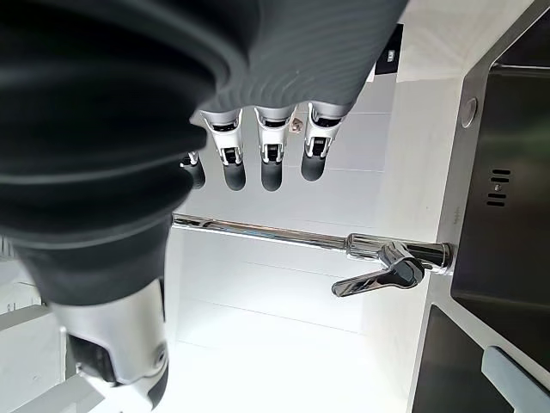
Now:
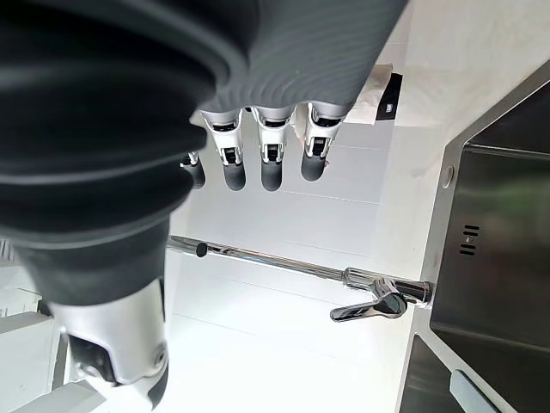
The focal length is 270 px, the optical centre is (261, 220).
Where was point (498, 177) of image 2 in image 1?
[533, 107]
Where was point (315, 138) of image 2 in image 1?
on the gripper
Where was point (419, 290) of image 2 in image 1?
[437, 253]
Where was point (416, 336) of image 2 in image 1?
[433, 307]
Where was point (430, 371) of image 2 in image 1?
[451, 346]
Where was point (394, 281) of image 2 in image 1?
[405, 245]
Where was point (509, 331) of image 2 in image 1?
[547, 294]
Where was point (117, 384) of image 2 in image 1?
on the gripper
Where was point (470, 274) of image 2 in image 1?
[499, 229]
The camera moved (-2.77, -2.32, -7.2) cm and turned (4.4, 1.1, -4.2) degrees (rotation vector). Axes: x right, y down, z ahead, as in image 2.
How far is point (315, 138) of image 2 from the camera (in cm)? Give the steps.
In image 1: it moves with the camera, so can't triangulate
Depth by eye ≈ 16.2 cm
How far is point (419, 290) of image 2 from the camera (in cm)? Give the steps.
In image 1: (437, 253)
Lens distortion: small
With the camera's turn undone = (437, 253) rotated by (-4.4, -1.1, 4.2) degrees = (428, 286)
Disparity in x = 428 - 419 = 9 px, too small to triangulate
Depth by eye ≈ 45.7 cm
